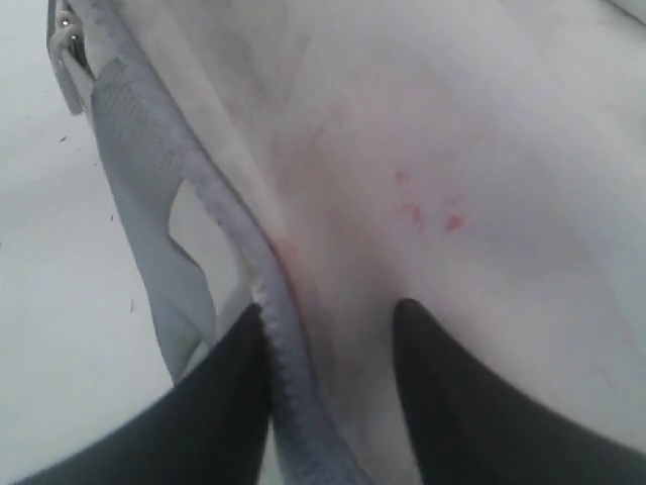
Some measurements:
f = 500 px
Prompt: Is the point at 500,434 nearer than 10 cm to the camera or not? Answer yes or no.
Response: Yes.

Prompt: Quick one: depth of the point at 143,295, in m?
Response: Around 0.314 m.

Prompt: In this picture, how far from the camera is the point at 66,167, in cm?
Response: Its depth is about 34.1 cm.

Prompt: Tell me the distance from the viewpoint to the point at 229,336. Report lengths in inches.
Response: Its depth is about 3.9 in.

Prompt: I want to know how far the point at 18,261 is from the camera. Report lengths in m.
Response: It's about 0.328 m away.

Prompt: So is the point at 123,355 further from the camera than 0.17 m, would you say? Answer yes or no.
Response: Yes.

